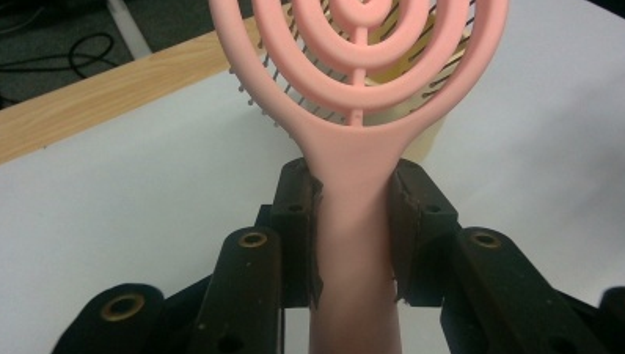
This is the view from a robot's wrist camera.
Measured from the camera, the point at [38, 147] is 323 mm away.
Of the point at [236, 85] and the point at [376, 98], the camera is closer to the point at [376, 98].
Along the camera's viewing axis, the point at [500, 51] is 361 mm out.
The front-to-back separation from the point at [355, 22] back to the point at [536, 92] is 248 mm.
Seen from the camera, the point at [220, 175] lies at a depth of 279 mm.
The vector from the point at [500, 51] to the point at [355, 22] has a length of 356 mm.
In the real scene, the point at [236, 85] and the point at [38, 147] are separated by 194 mm, point to point.
